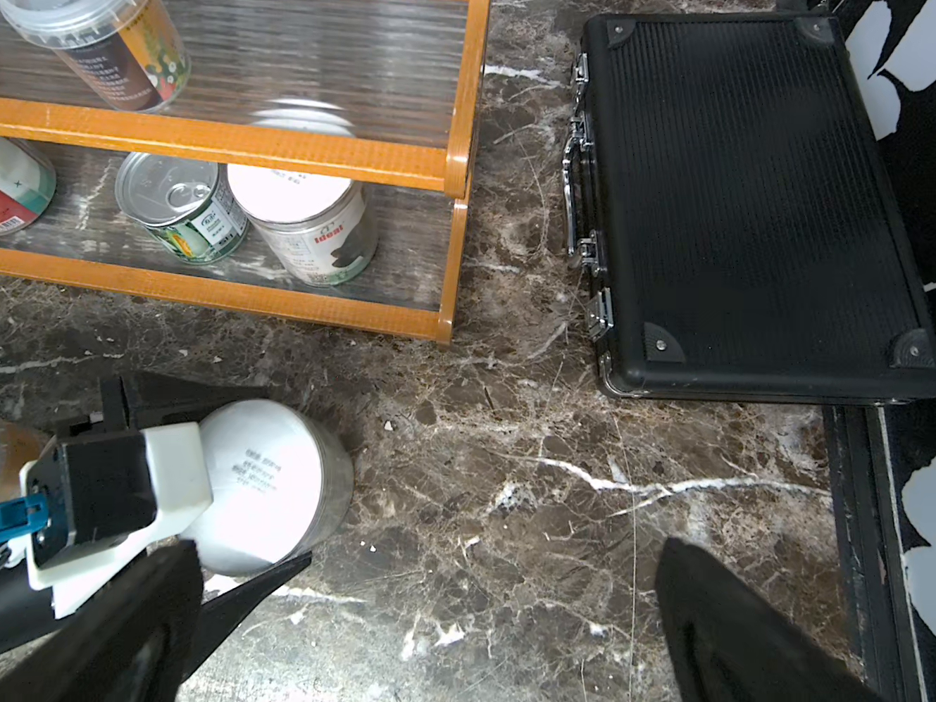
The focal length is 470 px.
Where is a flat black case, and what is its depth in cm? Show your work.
Location: (741, 205)
Endpoints: (753, 14), (758, 401)
Apparent size = √((758 - 753)² + (401 - 14)²) = 387 px
Physical size ≈ 29.6 cm
Depth = focal length × physical size / apparent size = 470 × 29.6 / 387 = 35.9 cm
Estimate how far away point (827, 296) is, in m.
0.314
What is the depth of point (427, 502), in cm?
34.2
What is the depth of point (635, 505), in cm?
33.4
